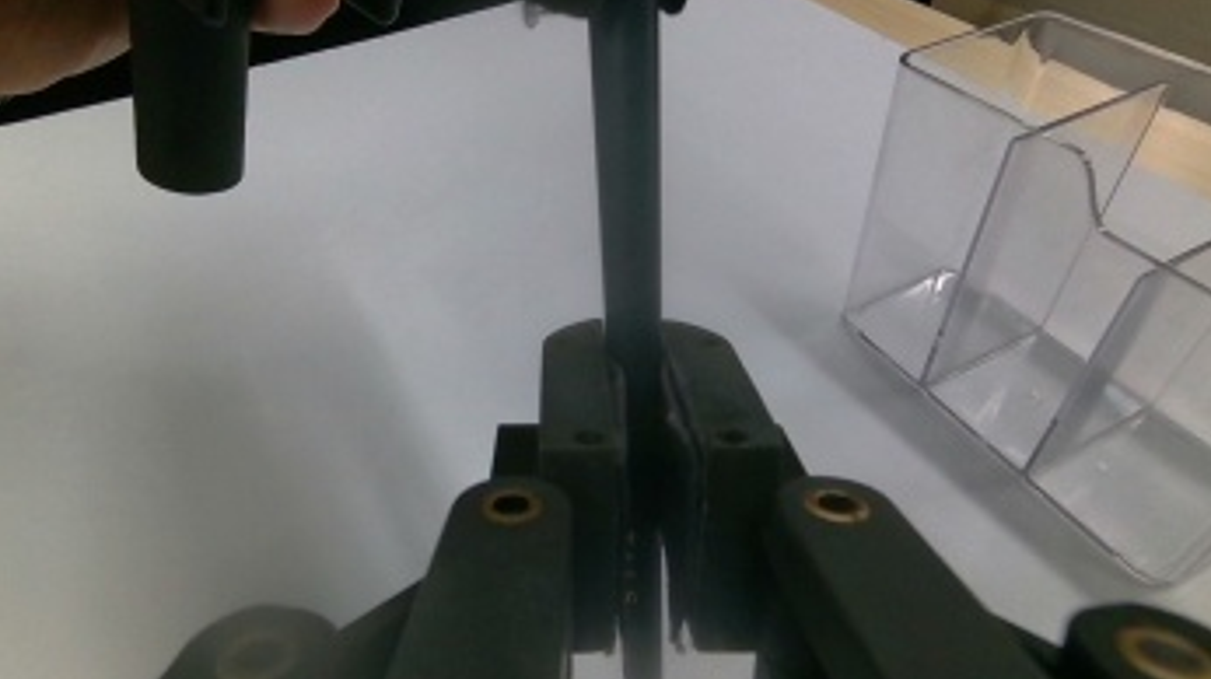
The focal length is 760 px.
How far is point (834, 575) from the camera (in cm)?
6.0
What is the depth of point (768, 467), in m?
0.074
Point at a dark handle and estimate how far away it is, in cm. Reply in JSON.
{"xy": [166, 57], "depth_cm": 19.3}
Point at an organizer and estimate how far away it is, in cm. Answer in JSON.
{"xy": [1079, 278], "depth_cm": 18.4}
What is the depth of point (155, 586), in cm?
22.4
